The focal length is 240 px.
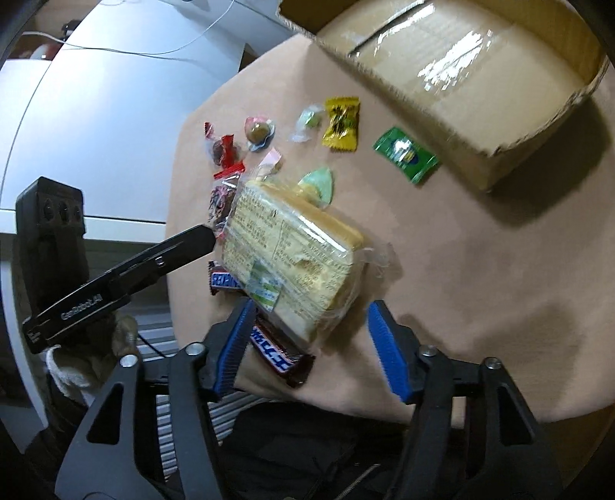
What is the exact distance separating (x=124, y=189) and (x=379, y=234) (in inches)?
17.22

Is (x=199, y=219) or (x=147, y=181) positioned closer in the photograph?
(x=199, y=219)

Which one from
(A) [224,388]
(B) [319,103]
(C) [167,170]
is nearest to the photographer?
(A) [224,388]

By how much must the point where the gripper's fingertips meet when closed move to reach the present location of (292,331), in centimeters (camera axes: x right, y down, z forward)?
(-1.2, 2.1, 1.8)

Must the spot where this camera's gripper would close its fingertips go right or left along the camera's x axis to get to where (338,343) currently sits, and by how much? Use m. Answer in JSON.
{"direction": "right", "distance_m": 0.022}

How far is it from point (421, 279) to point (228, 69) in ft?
2.35

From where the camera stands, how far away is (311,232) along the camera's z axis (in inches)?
5.33

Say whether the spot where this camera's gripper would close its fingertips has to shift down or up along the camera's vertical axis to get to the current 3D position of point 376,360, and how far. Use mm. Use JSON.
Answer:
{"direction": "down", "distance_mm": 48}

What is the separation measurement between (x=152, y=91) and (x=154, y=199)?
253 mm

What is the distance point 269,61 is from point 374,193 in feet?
0.80

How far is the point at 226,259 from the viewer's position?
0.612ft

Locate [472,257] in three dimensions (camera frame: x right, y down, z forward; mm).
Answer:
(99, 8, 118)

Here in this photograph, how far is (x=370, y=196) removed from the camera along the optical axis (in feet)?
0.53

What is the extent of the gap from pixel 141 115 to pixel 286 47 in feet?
1.10

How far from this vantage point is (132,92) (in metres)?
0.32

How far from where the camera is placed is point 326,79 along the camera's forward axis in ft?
0.62

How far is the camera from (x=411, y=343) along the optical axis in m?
0.08

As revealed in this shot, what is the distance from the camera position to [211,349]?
7.6cm

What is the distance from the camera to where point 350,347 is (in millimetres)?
163

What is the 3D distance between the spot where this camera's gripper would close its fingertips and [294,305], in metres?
0.02

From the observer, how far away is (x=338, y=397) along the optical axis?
16.4 cm

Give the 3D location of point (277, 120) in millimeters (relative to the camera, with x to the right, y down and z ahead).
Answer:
(-33, -129, 225)

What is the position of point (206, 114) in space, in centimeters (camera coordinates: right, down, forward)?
(-17.3, -21.9, 33.4)

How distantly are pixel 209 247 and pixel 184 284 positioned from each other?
0.25m

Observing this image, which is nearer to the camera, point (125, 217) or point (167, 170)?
point (125, 217)

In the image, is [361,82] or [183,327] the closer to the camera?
[361,82]

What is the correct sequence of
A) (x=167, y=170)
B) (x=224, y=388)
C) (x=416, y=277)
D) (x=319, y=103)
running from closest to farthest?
(x=224, y=388) → (x=416, y=277) → (x=319, y=103) → (x=167, y=170)
